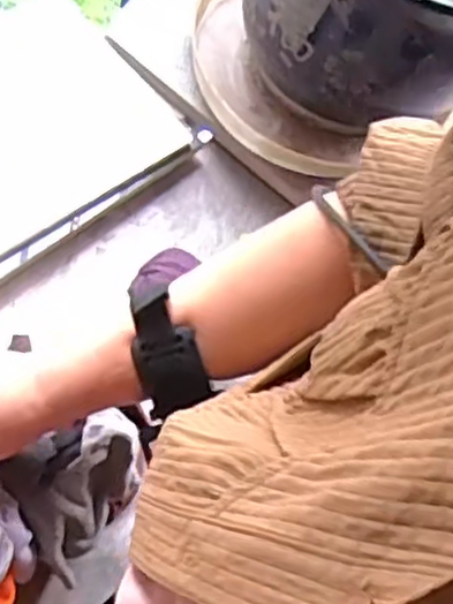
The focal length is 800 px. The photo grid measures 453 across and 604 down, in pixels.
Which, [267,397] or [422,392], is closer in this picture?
[422,392]

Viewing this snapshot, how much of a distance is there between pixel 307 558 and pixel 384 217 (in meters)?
0.193

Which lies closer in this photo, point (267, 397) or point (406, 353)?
point (406, 353)

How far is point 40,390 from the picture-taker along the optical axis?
431 millimetres

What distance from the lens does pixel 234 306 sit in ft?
1.374

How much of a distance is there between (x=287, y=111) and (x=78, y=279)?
0.257 m

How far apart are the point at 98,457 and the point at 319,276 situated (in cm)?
19.6

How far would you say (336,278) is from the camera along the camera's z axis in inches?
16.21

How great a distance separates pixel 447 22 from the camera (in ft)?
1.869

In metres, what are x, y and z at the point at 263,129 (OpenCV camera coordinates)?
(0.032, -0.159, 0.743)

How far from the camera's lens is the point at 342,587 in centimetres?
22.3

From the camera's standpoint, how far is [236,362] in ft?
1.428

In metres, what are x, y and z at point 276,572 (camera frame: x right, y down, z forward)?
(0.014, 0.080, 0.241)

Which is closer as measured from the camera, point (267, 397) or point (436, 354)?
point (436, 354)

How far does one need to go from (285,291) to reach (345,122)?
1.200 feet

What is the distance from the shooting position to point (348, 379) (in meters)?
0.301

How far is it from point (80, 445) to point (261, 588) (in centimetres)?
29.0

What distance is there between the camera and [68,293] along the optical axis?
668mm

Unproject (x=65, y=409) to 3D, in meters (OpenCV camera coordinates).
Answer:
(-0.090, 0.060, 0.436)

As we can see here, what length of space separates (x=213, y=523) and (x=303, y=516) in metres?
0.048

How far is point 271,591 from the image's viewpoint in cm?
23.9
